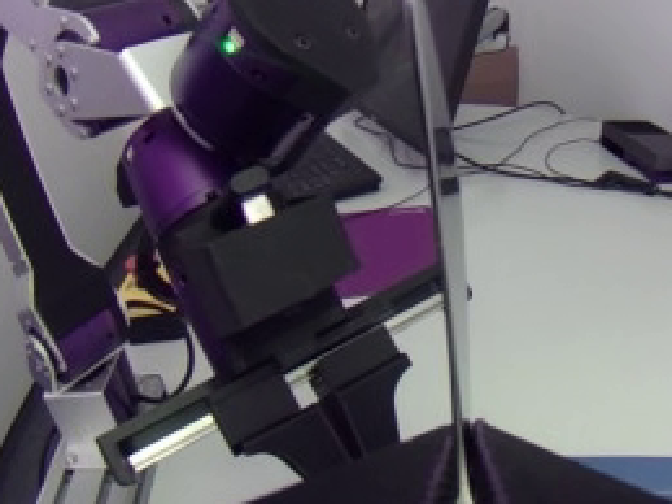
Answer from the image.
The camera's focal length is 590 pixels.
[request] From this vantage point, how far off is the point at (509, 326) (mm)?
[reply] 609 millimeters
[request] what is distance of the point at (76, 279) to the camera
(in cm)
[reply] 42 centimeters
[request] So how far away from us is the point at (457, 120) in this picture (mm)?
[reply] 1394 millimeters
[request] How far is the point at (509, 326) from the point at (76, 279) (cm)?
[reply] 43 centimeters
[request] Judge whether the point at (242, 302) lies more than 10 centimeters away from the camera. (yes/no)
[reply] yes
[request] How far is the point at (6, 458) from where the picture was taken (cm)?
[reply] 153 centimeters
